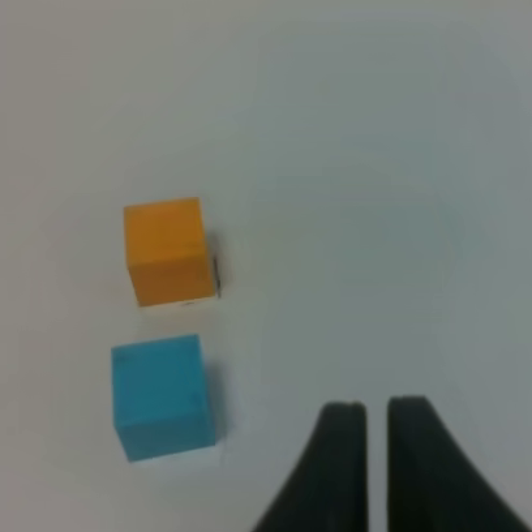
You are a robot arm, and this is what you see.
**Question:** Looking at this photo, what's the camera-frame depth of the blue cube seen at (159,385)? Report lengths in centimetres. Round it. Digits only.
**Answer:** 36

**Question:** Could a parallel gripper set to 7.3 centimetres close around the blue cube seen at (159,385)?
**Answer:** yes

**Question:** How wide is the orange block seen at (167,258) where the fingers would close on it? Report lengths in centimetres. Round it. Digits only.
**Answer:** 4

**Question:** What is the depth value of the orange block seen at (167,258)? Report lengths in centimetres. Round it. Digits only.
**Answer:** 41

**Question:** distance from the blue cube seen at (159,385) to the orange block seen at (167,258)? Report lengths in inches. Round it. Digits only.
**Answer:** 3

